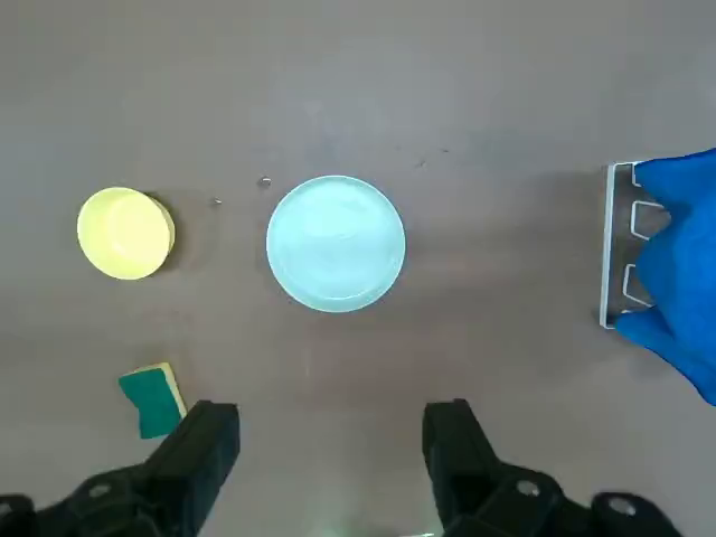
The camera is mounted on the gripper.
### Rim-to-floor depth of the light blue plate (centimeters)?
~1.3 cm

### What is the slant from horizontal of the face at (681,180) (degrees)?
~70°

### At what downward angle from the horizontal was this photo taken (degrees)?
~78°

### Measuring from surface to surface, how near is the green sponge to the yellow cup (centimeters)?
~13.0 cm

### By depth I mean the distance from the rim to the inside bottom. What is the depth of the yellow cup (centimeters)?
~3.7 cm

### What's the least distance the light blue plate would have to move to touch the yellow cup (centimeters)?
~11.7 cm

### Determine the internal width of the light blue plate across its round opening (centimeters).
~17.2 cm

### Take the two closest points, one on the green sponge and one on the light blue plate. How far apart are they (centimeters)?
~20.4 cm

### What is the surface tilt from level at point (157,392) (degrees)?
~1°

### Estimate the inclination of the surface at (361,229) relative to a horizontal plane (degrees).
~0°

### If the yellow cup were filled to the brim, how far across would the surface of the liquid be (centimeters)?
~11.0 cm

